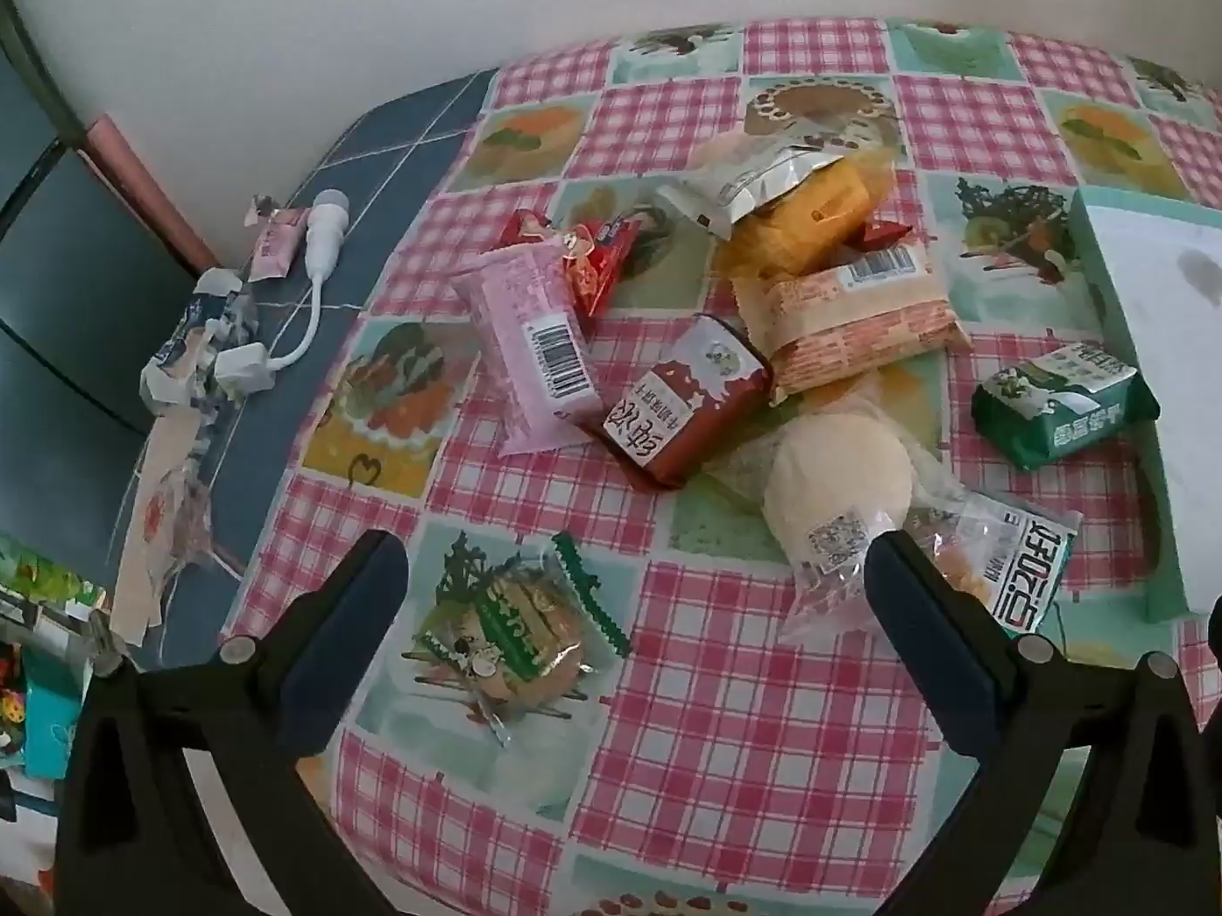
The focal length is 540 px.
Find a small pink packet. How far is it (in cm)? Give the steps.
Position in the image: (516, 290)
Endpoints: (504, 247), (552, 449)
Size in the image = √((552 - 504)² + (449 - 247)²) = 208 px
Real size ≈ 10.1 cm
Depth = focal length · real size / size in the image = 540 · 10.1 / 208 = 26.2 cm
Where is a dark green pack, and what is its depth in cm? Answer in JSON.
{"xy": [1047, 408], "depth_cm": 15.7}
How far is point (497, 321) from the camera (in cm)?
24.4
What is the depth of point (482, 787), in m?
0.17
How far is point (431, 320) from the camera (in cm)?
33.6
